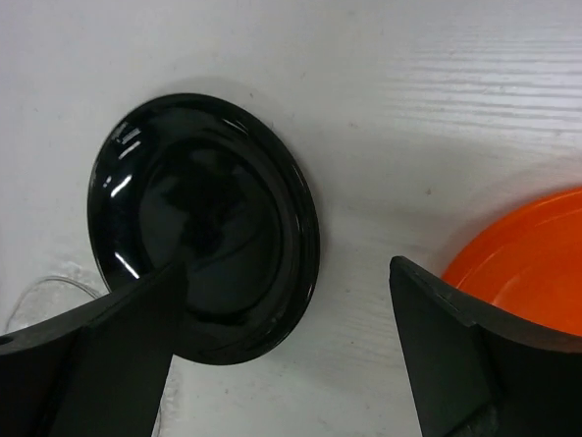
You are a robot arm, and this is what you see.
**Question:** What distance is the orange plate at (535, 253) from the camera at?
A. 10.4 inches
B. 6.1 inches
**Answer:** B

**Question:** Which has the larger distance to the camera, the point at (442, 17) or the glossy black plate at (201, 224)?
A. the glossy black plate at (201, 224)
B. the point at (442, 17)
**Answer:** A

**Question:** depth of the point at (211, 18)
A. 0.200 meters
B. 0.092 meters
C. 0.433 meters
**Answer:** A

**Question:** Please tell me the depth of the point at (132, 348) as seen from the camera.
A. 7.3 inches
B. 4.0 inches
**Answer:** B

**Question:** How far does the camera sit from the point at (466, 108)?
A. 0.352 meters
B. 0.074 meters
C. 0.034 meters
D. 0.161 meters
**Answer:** D

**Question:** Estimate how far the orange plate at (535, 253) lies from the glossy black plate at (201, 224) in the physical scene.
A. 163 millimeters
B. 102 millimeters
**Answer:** A

